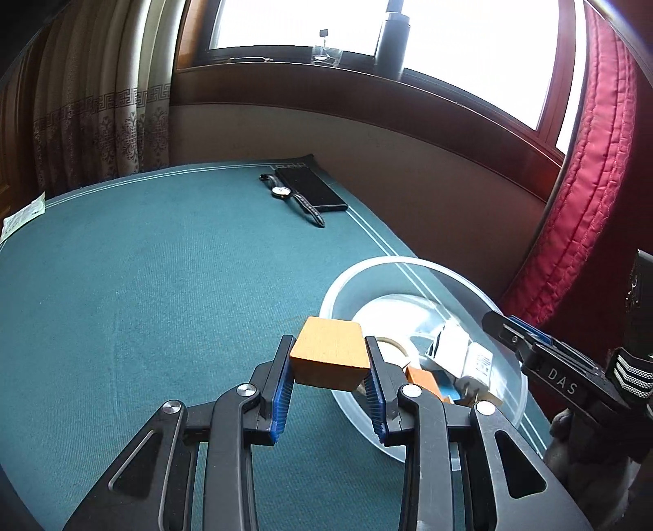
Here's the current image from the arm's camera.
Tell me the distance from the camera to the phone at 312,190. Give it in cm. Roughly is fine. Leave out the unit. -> 41
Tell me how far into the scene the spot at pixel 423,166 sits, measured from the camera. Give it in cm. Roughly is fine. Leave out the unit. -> 50
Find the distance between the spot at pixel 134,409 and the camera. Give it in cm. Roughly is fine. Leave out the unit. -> 13
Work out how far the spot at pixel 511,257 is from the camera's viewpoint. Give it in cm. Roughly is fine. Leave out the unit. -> 57
